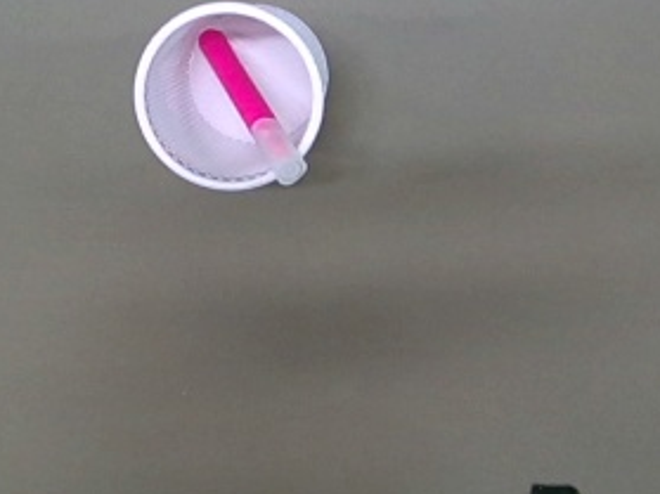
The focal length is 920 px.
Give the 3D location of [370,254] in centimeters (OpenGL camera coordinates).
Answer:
(2.4, -0.3, -54.9)

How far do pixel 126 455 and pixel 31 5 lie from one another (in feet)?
0.935

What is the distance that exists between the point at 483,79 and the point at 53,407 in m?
0.335

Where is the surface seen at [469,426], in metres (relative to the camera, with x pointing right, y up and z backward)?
(0.086, -0.109, -0.578)

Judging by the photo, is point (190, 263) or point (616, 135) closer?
point (616, 135)

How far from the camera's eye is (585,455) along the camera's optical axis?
1.903 feet

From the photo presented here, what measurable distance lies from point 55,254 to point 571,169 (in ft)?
1.022

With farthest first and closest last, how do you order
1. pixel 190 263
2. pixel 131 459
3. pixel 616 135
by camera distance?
pixel 131 459 → pixel 190 263 → pixel 616 135

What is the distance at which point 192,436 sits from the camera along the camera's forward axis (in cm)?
58.9

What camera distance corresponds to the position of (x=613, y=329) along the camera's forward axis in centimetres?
55.6

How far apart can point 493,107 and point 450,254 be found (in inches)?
3.55

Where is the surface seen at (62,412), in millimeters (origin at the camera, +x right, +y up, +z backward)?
(-169, -104, -589)

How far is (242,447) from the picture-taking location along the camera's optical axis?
1.935 feet

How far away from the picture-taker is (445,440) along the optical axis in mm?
581

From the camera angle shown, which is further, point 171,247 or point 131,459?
point 131,459

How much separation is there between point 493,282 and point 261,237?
0.460ft

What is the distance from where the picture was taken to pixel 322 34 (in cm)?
51.3

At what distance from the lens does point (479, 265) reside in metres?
0.548

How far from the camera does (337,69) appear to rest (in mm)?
518

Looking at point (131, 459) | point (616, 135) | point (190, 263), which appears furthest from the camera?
point (131, 459)

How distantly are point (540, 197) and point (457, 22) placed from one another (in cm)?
11.3

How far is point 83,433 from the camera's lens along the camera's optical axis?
23.32 inches

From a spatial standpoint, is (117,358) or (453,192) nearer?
(453,192)
